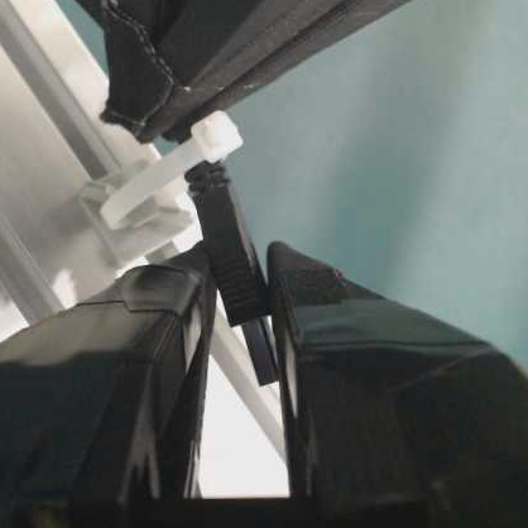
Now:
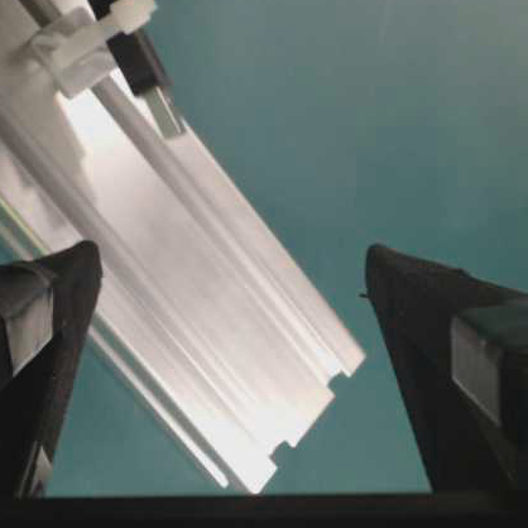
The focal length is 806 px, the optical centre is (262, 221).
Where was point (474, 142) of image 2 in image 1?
out of view
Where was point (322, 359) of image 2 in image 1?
out of view
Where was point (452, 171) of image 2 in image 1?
out of view
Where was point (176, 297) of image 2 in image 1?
out of view
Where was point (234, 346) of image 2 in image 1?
out of view
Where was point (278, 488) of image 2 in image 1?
out of view
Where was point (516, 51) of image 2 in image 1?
out of view
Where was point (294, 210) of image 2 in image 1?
out of view
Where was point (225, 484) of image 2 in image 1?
out of view
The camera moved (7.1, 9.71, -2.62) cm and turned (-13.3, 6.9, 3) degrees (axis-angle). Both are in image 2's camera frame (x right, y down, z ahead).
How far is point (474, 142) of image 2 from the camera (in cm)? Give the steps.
Match in image 1: out of view, so can't triangulate
Depth by eye ≈ 34.3 cm
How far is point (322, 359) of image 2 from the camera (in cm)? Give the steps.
Match in image 1: out of view, so can't triangulate
Depth by eye ≈ 25.6 cm
